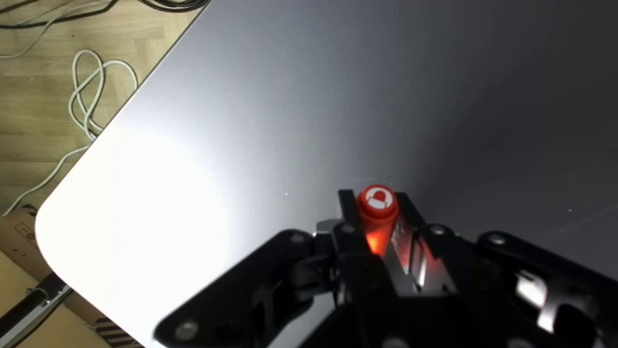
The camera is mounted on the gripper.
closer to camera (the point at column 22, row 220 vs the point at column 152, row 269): the point at column 152, row 269
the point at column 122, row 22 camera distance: 1023mm
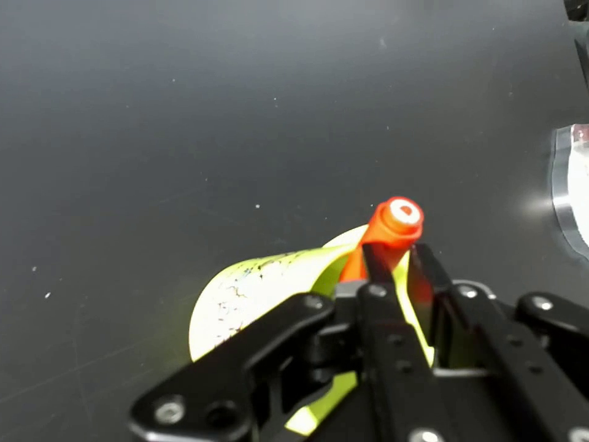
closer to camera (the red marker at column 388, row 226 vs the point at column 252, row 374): the point at column 252, row 374
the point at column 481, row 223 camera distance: 426mm
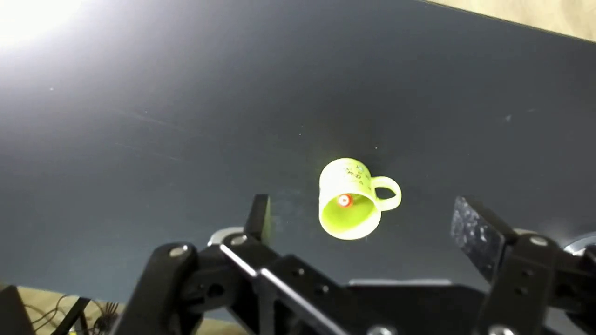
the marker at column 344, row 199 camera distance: 512mm
